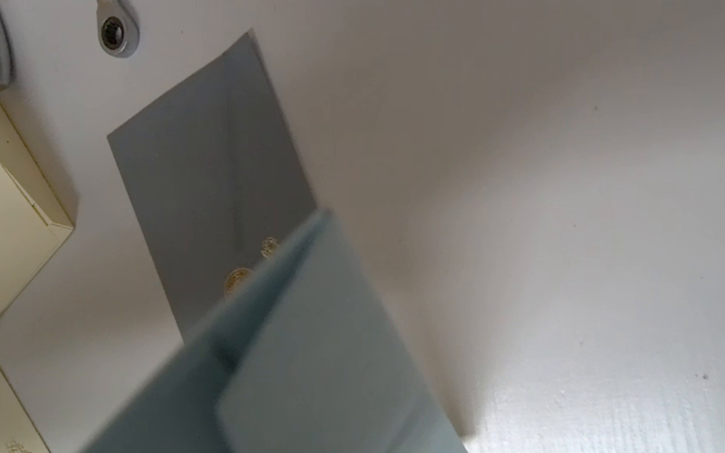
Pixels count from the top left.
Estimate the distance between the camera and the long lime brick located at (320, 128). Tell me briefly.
There isn't a long lime brick in this view.
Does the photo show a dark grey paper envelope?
yep
